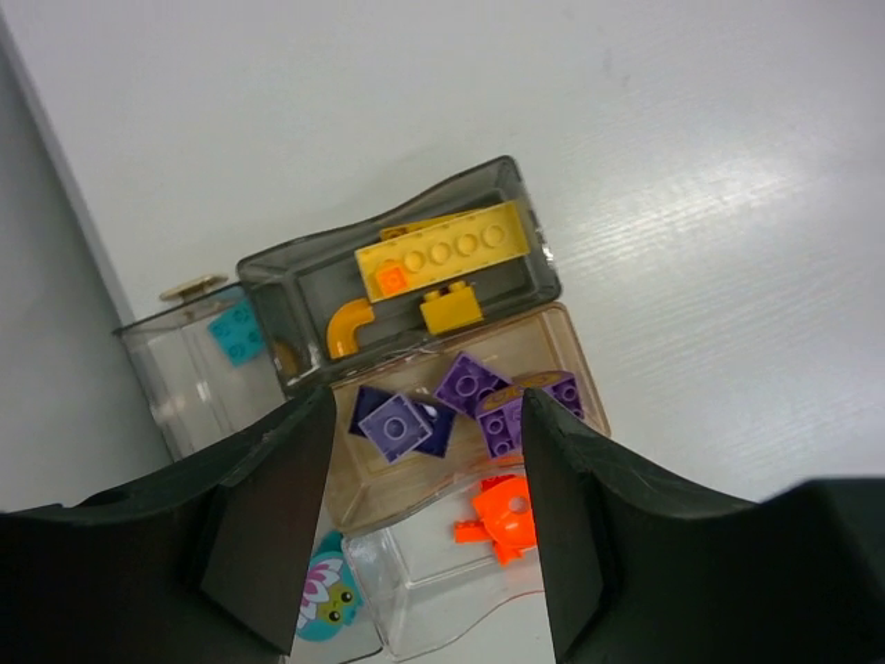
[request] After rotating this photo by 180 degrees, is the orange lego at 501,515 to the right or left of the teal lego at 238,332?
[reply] left
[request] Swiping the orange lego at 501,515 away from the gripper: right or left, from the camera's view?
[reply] right
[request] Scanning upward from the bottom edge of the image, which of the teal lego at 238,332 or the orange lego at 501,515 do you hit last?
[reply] the teal lego
